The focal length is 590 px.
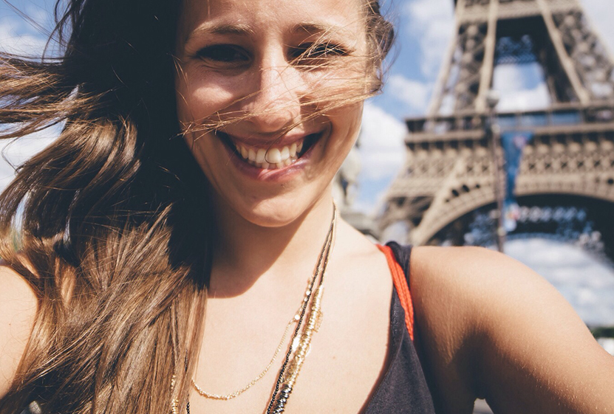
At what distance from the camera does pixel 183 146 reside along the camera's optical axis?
187cm

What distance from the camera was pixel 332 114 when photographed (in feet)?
4.92

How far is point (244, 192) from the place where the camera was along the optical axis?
59.5 inches

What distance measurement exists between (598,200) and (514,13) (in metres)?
8.73

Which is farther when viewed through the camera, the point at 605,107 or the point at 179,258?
the point at 605,107

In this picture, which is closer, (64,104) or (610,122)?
(64,104)

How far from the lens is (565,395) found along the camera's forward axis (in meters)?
1.22

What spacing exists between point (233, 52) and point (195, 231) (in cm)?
58

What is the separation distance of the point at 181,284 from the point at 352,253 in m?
0.49

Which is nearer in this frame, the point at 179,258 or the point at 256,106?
the point at 256,106

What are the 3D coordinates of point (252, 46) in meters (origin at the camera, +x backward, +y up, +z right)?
(-1.43, 0.41, -0.14)

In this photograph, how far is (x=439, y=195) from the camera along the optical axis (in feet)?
71.6

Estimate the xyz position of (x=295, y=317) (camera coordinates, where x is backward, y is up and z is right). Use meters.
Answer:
(-1.62, -0.28, -0.04)

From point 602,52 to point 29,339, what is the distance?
27.0 m

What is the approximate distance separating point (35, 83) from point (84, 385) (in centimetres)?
95

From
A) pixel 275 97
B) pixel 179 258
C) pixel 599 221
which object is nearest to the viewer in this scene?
pixel 275 97

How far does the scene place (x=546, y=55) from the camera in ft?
93.0

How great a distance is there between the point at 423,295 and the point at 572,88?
2552cm

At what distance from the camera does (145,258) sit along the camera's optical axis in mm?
1655

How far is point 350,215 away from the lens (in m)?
5.99

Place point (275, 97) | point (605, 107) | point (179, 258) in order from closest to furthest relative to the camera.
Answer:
point (275, 97)
point (179, 258)
point (605, 107)

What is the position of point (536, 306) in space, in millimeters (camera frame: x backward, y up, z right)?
(-1314, -191, 467)

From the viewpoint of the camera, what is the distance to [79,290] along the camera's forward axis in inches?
60.0
